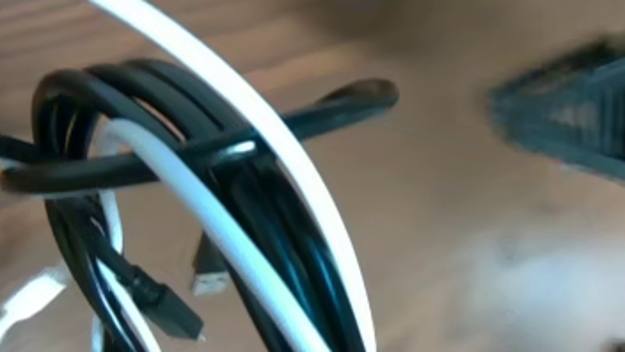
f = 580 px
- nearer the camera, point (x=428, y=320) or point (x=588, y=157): point (x=588, y=157)
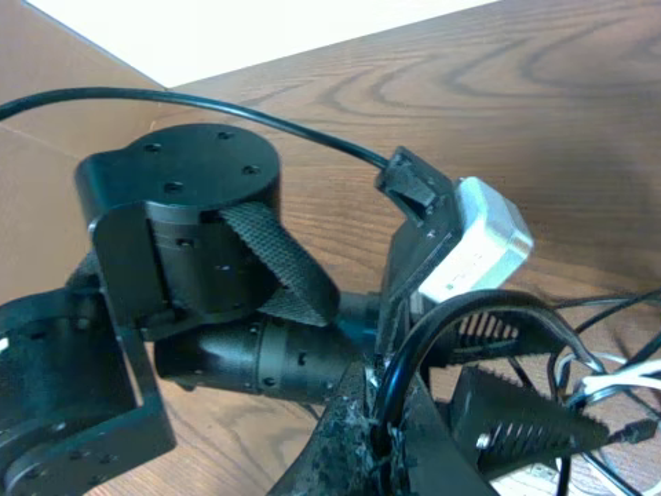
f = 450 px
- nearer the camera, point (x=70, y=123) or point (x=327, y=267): point (x=327, y=267)
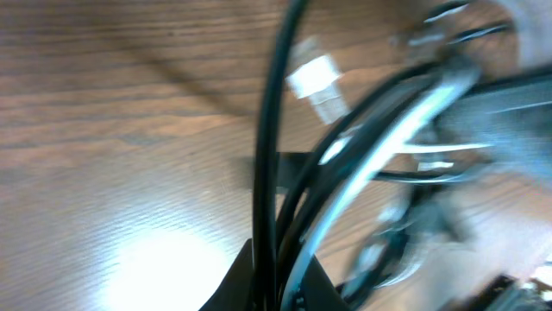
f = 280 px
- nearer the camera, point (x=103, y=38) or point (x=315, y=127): point (x=103, y=38)
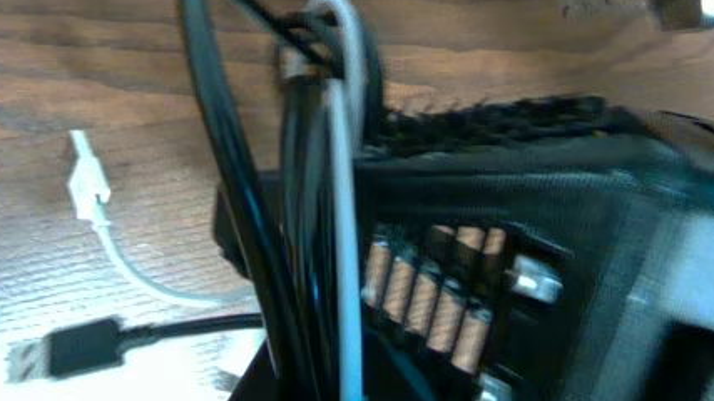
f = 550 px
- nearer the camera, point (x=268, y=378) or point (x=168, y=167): point (x=268, y=378)
